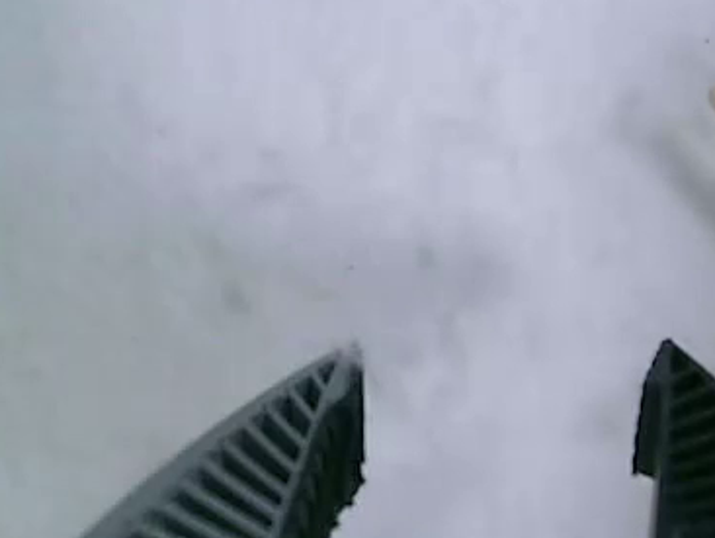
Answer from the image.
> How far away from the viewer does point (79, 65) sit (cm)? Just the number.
16.5
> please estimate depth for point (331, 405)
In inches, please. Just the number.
4.5
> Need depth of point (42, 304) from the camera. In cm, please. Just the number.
16.7
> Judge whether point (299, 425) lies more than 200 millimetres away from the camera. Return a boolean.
false
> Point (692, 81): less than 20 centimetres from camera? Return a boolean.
true
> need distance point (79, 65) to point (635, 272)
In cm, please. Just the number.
10.8
